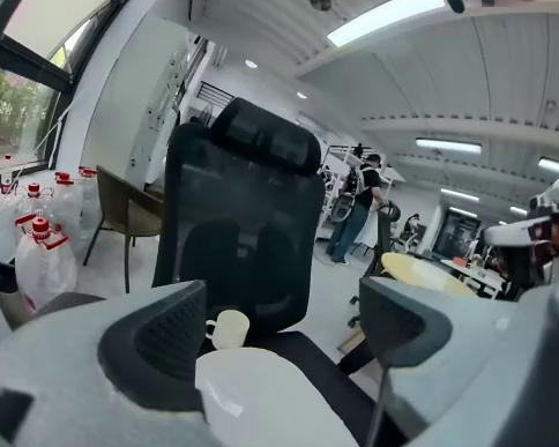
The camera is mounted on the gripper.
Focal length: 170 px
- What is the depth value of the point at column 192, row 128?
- 0.39 metres
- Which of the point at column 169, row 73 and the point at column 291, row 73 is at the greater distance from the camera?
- the point at column 291, row 73
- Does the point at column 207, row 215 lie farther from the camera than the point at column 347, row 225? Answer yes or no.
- no
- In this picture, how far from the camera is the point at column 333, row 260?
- 2.78 metres
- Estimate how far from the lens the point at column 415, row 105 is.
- 1.98 metres
